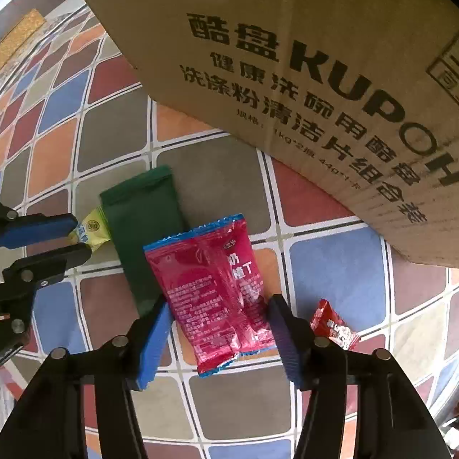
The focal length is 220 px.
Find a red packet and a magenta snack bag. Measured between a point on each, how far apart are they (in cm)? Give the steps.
Red packet: at (326, 323), depth ≈ 10.9 cm
Magenta snack bag: at (208, 276), depth ≈ 10.7 cm
Offset across the image ≈ 7.2 cm
Depth offset = 10.9 - 10.7 = 0.2 cm
Distance = sqrt(offset across the image^2 + depth offset^2) = sqrt(7.2^2 + 0.2^2) = 7.2 cm
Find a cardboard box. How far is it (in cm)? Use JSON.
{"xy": [378, 96], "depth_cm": 3.7}
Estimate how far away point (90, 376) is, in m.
0.057
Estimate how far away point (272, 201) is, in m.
0.130
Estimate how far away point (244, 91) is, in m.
0.075
